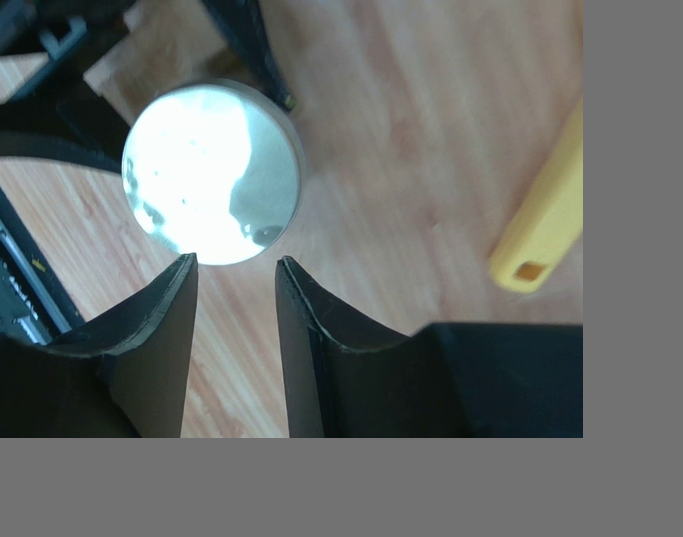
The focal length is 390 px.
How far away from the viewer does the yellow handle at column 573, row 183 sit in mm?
170 mm
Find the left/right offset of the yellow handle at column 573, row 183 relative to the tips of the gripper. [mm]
right 149 mm
